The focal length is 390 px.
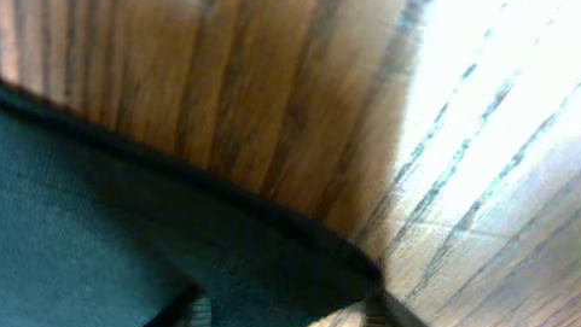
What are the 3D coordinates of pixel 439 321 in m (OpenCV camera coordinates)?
(0.038, 0.041, 0.101)

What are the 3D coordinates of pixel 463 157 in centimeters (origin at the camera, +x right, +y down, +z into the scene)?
(3.1, -0.1, 7.0)

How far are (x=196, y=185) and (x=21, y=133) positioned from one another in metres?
0.030

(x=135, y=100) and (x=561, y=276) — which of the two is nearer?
(x=135, y=100)

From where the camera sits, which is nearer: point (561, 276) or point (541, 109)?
point (541, 109)

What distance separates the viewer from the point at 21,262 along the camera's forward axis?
0.086 m

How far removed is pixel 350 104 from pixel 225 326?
6.5 centimetres

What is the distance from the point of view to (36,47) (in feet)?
0.195

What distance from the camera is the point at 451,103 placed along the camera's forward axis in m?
0.064

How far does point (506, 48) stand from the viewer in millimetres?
59

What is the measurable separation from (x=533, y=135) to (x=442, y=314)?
2.12 inches

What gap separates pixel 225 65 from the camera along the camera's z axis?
0.200 feet

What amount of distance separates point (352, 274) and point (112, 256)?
0.170 ft

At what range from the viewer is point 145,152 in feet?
0.226

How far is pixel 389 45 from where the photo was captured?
0.192ft

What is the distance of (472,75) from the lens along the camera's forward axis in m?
0.061

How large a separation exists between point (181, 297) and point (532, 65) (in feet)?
0.256

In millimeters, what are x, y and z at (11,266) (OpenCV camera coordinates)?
(-63, 23, 87)

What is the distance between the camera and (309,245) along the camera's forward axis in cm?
7.9

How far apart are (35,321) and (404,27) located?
112 mm
